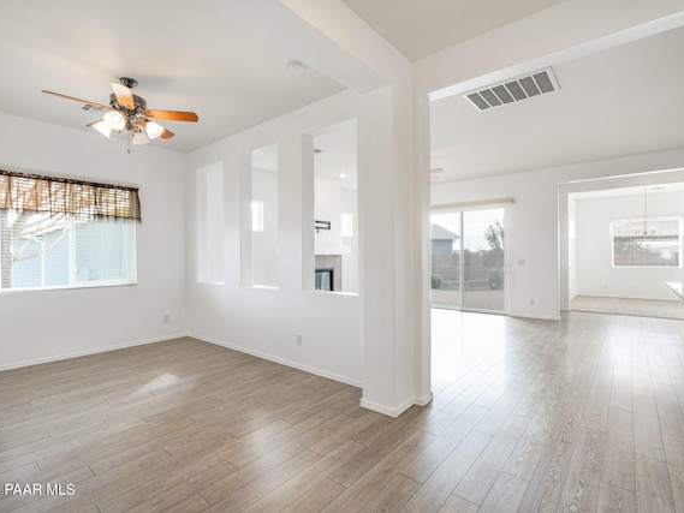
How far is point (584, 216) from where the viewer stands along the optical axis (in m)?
9.53

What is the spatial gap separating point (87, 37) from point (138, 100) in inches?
21.4

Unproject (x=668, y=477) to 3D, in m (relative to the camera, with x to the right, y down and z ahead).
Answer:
(1.78, 1.21, 1.90)

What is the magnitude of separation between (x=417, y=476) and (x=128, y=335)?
4.32 meters

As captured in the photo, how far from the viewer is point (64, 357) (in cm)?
414

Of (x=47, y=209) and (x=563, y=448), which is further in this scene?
(x=47, y=209)

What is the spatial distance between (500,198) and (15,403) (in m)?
7.52

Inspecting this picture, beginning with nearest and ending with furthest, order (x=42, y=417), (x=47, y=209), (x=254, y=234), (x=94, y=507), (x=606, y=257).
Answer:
(x=94, y=507) < (x=42, y=417) < (x=47, y=209) < (x=254, y=234) < (x=606, y=257)

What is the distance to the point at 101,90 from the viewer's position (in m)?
3.23

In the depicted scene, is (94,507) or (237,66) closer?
(94,507)

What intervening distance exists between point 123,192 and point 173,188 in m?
0.69

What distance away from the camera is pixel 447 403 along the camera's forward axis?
2.85 m

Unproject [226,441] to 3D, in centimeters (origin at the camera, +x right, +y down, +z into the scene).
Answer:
(-77, 122, 229)

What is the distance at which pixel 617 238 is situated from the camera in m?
9.14

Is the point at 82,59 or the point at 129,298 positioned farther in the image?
the point at 129,298

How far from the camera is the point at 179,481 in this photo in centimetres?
189

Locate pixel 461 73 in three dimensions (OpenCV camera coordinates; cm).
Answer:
(88, -135, 257)

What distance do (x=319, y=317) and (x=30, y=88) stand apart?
344 cm

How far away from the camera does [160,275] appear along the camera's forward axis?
5.03 meters

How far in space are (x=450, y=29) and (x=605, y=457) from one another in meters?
2.92

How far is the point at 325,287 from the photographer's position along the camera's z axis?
23.0ft

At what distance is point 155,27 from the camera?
2343mm

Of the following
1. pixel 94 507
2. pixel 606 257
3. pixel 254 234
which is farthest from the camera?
pixel 606 257
